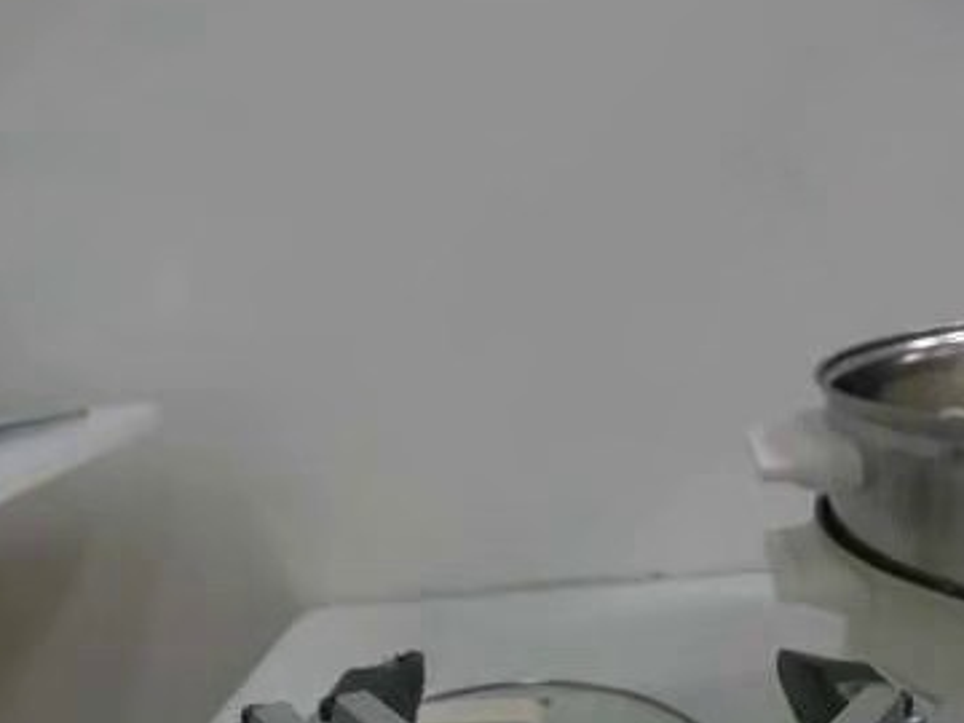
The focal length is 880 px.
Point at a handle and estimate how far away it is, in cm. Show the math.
Position in the image: (801, 453)
Edge pixels: (751, 451), (858, 451)
Span in pixels = 858 - 751 = 107 px
Actual span ~ 4.9 cm
Distance from the camera = focal length * actual span / span in pixels = 880 * 4.9 / 107 = 40.3 cm
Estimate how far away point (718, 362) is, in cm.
71.4
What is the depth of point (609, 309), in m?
0.707
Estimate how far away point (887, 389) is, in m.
0.470
